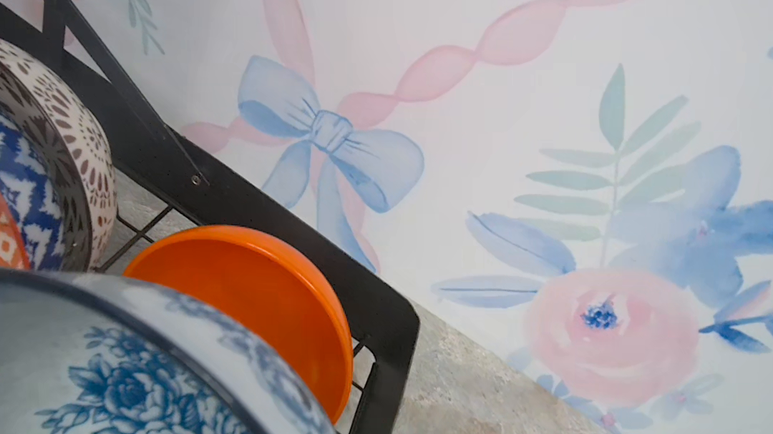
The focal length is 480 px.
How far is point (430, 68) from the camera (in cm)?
31.2
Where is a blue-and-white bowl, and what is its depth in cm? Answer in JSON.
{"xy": [18, 171], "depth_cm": 16.8}
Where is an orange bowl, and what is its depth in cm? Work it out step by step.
Pixel: (232, 266)
Endpoints: (171, 235), (352, 362)
Size in the image = sqrt((352 - 171)^2 + (362 - 235)^2) = 221 px
Real size: about 9.1 cm
Distance from the camera = focal length * real size / size in the image = 480 * 9.1 / 221 = 19.8 cm
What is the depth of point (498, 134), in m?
0.324
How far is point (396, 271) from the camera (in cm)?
41.0
